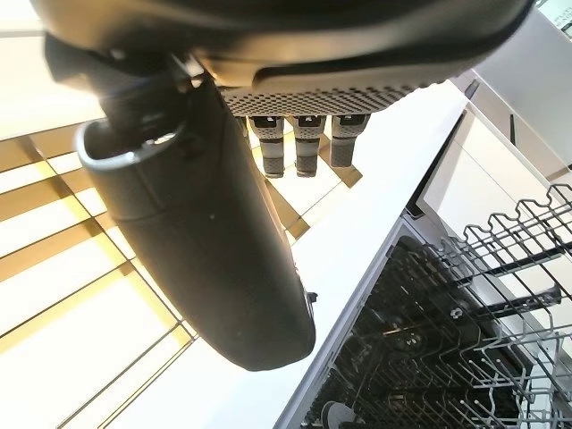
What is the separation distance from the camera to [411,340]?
637 millimetres

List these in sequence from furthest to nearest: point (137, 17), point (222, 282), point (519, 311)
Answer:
point (519, 311) > point (222, 282) > point (137, 17)

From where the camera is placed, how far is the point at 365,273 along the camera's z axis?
37.0 centimetres

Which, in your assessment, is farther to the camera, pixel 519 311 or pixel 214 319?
pixel 519 311

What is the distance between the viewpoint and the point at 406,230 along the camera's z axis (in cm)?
56.2

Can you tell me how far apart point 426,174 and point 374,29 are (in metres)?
0.66

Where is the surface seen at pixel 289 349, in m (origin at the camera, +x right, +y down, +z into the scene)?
(0.002, 0.038, 0.083)

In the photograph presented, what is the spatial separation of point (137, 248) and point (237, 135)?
33 millimetres

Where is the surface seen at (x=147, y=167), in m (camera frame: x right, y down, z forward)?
(-0.025, -0.011, 0.050)

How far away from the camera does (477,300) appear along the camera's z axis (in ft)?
1.72

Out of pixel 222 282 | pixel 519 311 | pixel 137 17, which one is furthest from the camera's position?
pixel 519 311

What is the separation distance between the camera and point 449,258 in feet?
1.69

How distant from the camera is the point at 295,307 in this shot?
78 millimetres

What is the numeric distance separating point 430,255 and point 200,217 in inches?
22.59

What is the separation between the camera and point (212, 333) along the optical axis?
0.07 meters

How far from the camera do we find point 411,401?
1.648ft

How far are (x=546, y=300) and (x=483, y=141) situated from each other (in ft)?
2.78

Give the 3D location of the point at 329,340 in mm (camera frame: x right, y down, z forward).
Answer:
(48, 122, 283)

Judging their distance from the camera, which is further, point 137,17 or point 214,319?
point 214,319

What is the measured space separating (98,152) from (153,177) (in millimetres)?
12

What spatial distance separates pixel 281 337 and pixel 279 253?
2.7cm

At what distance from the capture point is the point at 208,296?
0.07 meters
